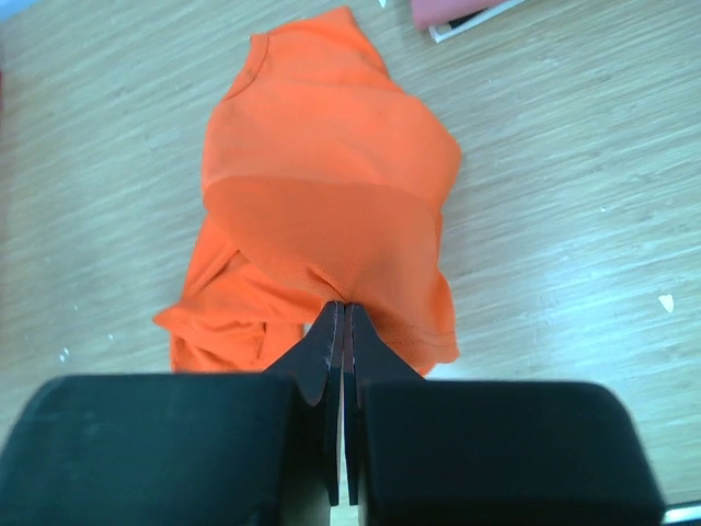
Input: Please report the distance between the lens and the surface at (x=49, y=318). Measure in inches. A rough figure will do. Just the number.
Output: 20
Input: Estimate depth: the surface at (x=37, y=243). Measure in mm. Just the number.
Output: 512
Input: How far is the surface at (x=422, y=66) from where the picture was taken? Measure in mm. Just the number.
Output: 403
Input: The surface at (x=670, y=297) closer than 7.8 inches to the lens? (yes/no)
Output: No
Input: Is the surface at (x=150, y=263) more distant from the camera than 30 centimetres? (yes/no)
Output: Yes
